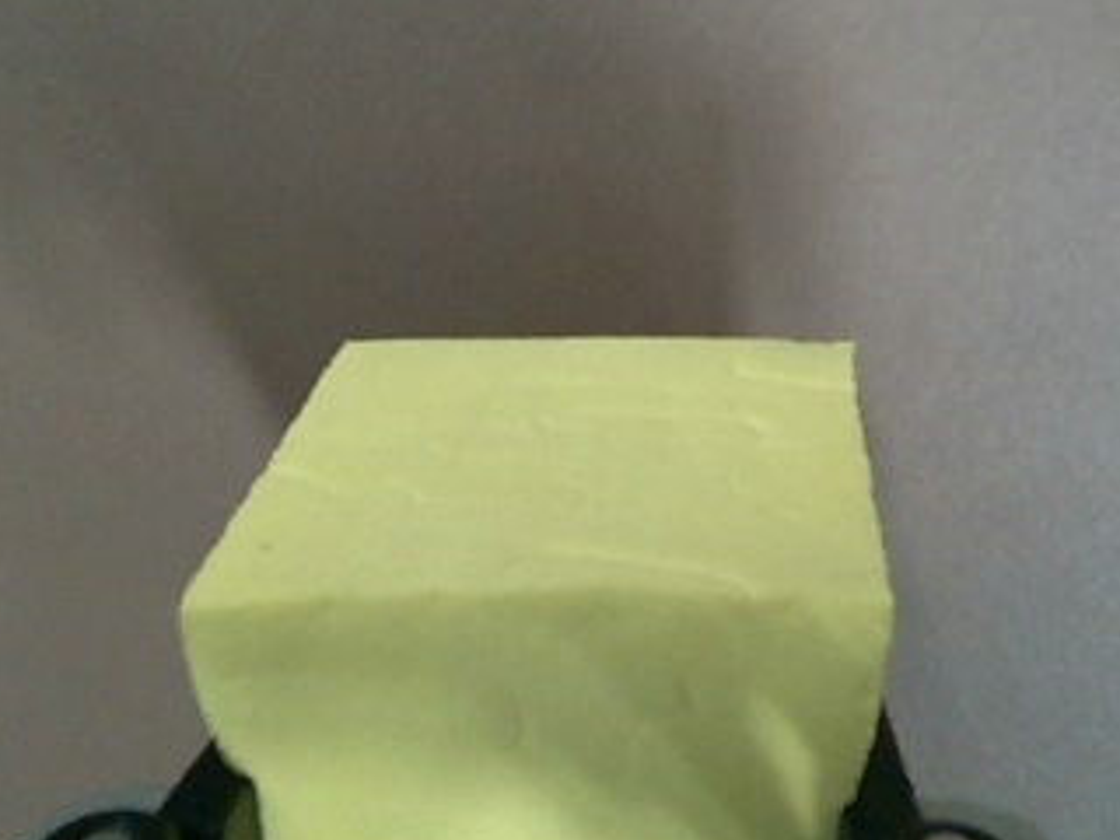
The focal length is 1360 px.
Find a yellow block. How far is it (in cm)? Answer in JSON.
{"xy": [540, 617], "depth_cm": 11.8}
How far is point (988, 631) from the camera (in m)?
0.218
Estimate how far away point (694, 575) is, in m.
0.119
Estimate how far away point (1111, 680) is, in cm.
21.7
